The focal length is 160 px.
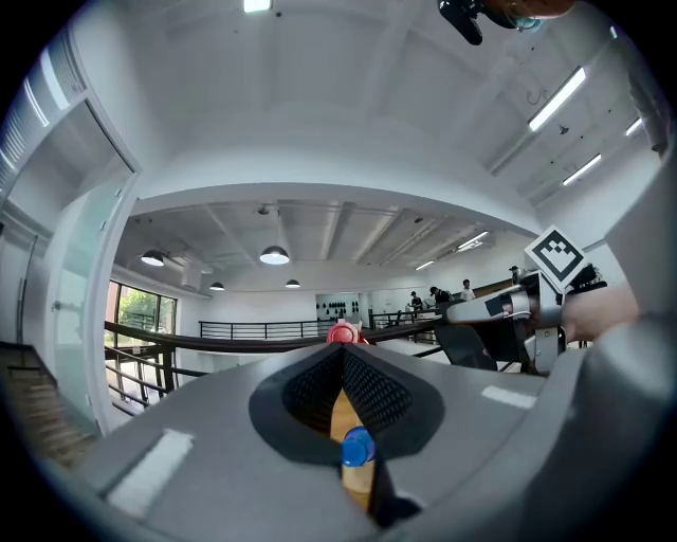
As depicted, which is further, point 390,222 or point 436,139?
point 390,222

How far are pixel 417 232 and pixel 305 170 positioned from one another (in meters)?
4.623

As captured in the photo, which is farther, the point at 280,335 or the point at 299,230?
the point at 280,335

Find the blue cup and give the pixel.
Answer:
[358, 448]

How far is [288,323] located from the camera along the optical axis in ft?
19.692

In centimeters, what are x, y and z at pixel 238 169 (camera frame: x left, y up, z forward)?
(88.0, 83.4, 111.3)

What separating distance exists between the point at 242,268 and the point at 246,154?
6005 mm

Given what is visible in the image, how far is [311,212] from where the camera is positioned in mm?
3794

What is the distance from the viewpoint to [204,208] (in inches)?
101.15

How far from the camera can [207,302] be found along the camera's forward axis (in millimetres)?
5499

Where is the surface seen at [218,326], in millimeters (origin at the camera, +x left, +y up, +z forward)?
(5007, -2479, 5368)

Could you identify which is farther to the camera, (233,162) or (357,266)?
(357,266)

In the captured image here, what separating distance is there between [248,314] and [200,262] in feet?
10.051

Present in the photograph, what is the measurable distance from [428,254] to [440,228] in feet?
7.176

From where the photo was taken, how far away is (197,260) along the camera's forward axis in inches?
133.36

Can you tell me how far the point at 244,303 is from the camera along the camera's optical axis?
19.253 ft

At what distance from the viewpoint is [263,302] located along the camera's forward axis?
605.7 cm

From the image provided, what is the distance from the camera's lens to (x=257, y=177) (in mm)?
1118
